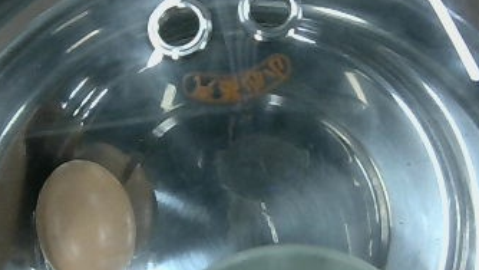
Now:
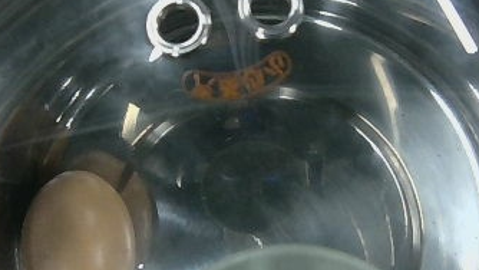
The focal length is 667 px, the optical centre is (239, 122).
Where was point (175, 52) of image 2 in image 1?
[175, 54]
